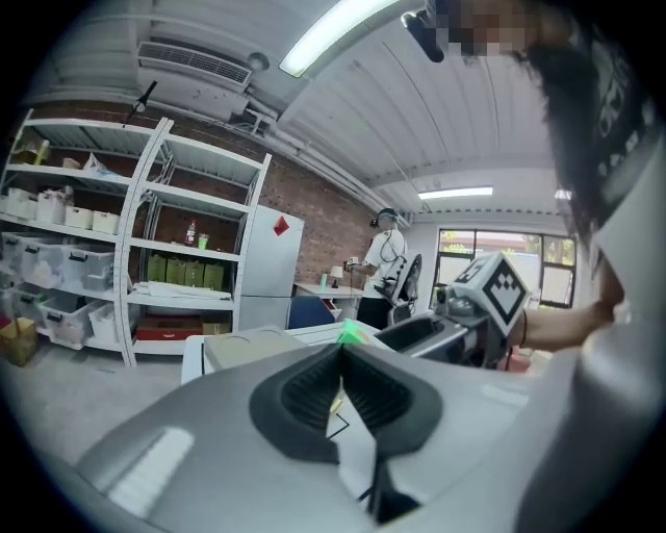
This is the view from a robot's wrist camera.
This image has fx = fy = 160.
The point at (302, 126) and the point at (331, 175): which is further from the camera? point at (331, 175)
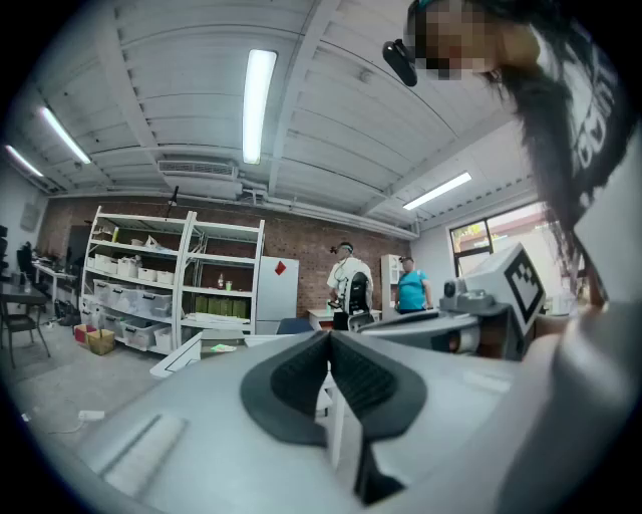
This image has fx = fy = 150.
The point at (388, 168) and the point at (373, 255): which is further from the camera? point at (373, 255)
